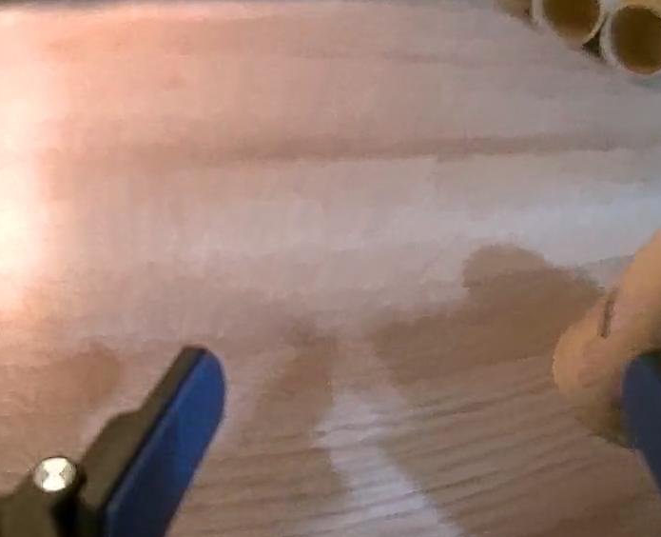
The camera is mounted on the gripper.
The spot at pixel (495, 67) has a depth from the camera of 42.5 cm.
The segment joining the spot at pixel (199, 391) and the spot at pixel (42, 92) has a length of 28.7 cm.
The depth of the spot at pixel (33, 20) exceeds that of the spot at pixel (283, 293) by 13.1 cm.
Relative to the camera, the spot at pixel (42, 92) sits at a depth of 31.6 cm.
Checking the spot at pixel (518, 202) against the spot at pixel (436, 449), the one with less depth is the spot at pixel (436, 449).
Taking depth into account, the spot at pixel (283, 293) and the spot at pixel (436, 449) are 9.0 cm apart.
